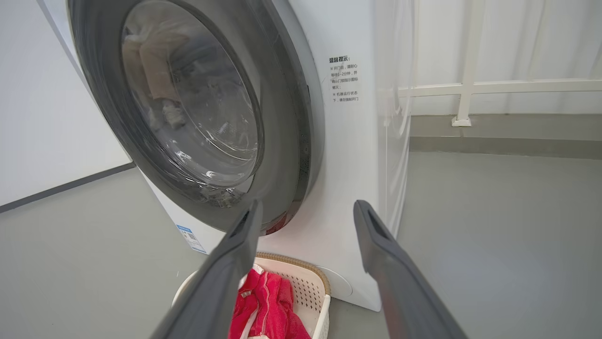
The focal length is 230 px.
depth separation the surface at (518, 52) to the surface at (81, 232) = 19 centimeters
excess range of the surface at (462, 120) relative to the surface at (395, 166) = 61 centimeters
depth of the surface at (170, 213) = 69 centimeters
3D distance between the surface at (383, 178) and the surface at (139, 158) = 51 centimeters
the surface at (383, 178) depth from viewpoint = 34 centimeters
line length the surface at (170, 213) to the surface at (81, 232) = 81 centimeters
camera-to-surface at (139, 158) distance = 50 centimeters
